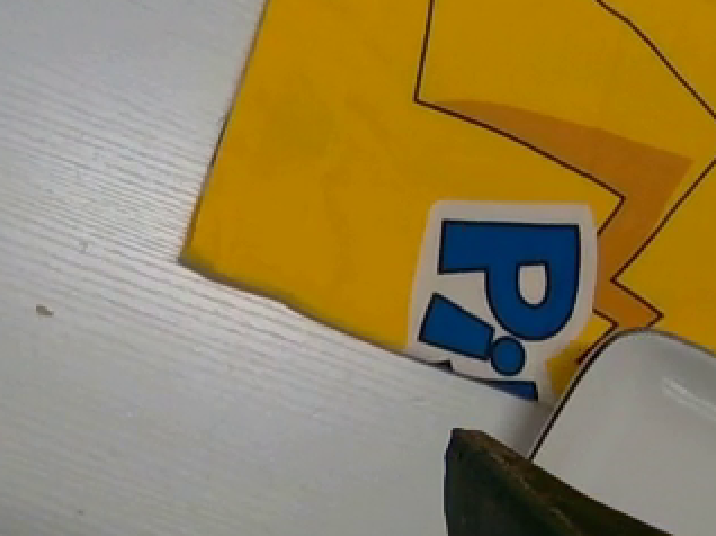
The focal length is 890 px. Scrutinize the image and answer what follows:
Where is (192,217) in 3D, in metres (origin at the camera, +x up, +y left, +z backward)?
(0.020, 0.067, -0.354)

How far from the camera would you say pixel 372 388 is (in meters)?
0.370

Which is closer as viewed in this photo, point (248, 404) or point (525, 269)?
point (248, 404)

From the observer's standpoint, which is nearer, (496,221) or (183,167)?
(183,167)

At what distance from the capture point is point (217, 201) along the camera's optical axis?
1.168ft

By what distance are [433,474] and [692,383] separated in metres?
0.130

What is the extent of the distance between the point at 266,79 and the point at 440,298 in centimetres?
11.6

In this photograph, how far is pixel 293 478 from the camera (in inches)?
13.94

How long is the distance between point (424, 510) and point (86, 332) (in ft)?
0.518

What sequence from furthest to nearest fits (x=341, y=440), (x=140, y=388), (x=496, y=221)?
(x=496, y=221), (x=341, y=440), (x=140, y=388)

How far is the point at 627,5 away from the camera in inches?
16.87

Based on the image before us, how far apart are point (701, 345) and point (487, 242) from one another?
0.111 metres

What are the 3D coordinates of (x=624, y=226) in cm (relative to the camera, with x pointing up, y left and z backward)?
(1.7, -11.6, -41.4)

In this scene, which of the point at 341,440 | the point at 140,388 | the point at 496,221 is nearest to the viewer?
the point at 140,388

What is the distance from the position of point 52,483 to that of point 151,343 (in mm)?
67

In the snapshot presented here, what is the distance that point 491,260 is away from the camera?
1.293 feet

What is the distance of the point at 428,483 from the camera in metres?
0.373

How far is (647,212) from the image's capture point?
16.52 inches

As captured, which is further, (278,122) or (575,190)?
(575,190)

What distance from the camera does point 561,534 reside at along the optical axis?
98 mm

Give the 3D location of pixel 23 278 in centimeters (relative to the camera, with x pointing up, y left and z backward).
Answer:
(-0.3, 12.9, -33.0)

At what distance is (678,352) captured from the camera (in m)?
0.416

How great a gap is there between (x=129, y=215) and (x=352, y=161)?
96mm
